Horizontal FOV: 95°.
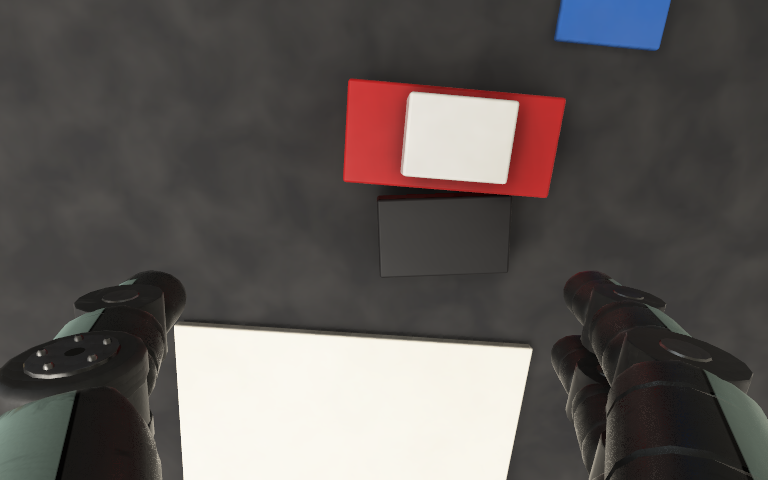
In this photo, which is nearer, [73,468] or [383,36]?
[73,468]

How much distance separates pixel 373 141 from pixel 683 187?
0.231 metres

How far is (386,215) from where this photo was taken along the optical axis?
0.232 m

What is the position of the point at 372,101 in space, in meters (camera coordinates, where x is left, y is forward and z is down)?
(0.007, 0.205, -0.081)

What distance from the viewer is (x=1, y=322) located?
0.271 metres

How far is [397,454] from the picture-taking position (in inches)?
11.72

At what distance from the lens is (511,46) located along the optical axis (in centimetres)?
23.2

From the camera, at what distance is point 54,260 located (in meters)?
0.260

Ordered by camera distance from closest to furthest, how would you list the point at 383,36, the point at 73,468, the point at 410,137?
the point at 73,468
the point at 410,137
the point at 383,36

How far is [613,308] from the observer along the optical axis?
11.1 centimetres

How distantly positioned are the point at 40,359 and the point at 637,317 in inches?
5.91

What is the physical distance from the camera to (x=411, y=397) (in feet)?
0.934

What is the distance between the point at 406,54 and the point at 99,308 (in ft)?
0.709

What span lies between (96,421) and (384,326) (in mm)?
223

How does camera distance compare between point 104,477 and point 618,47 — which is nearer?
point 104,477

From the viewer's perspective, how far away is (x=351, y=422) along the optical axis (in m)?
0.289

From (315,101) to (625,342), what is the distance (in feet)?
0.722

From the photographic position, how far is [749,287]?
10.87 inches

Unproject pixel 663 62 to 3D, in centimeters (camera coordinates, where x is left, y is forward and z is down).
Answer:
(-18.8, 23.6, -12.0)

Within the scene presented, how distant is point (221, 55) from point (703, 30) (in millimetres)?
319

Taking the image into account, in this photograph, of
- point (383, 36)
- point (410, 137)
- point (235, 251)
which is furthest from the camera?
point (235, 251)

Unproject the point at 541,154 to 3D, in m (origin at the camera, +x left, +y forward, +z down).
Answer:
(-0.097, 0.214, -0.052)

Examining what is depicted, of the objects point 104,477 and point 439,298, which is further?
point 439,298
